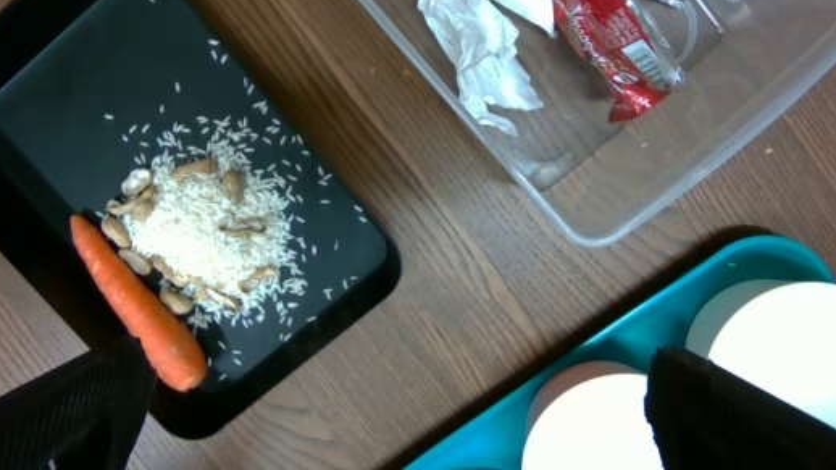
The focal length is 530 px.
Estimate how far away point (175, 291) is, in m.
0.342
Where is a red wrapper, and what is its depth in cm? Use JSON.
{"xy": [597, 20], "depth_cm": 30.9}
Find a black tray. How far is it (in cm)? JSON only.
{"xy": [81, 55], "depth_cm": 33.1}
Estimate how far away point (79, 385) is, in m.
0.075
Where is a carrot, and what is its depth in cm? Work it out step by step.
Pixel: (175, 354)
Opposite edges: (80, 217), (195, 384)
Size in pixels = sqrt((195 - 80)**2 + (384 - 217)**2) = 203 px
Physical size ~ 13.0 cm
Distance = focal length * physical size / size in pixels = 530 * 13.0 / 203 = 33.9 cm
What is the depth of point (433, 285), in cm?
35.1
